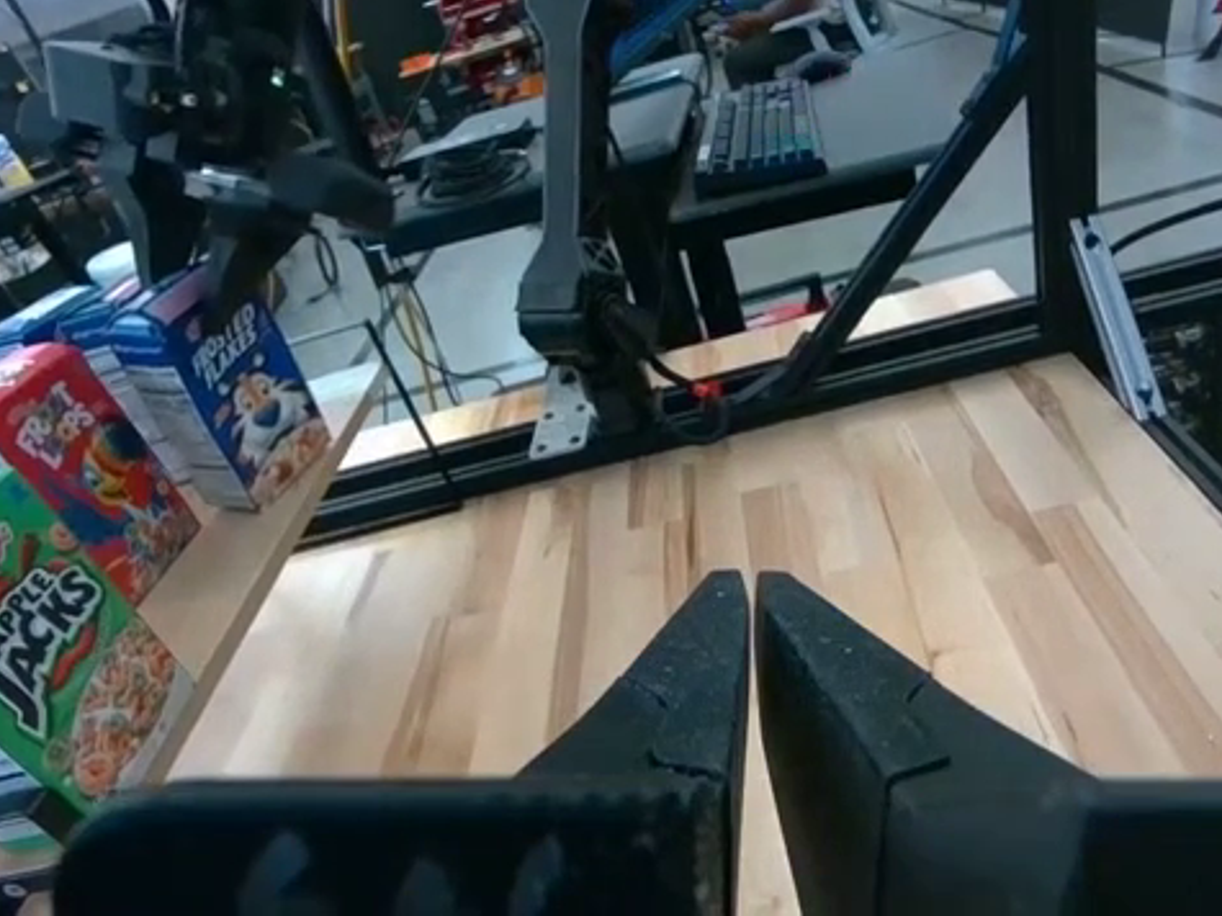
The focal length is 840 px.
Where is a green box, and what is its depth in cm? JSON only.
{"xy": [16, 688], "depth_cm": 27.8}
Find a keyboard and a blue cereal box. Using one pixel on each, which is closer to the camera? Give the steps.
Keyboard: pixel (760, 135), depth ≈ 109.0 cm
Blue cereal box: pixel (212, 366), depth ≈ 45.6 cm
Depths: 45.6 < 109.0
Closer: blue cereal box
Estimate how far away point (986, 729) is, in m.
0.065
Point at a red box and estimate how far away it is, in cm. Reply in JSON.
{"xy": [34, 418], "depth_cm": 39.1}
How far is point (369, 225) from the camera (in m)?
0.423
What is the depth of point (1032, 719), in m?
0.405
